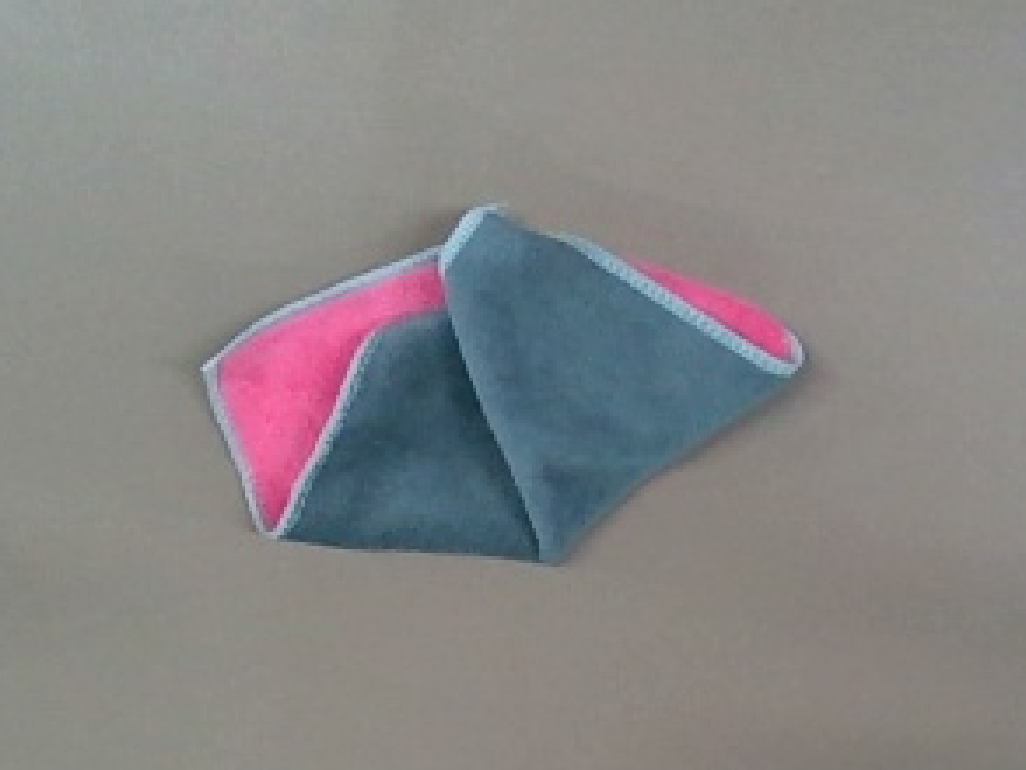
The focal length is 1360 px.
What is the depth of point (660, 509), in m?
0.577
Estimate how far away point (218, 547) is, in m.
0.576
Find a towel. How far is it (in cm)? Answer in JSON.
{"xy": [467, 400], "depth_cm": 55.5}
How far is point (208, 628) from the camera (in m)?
0.583
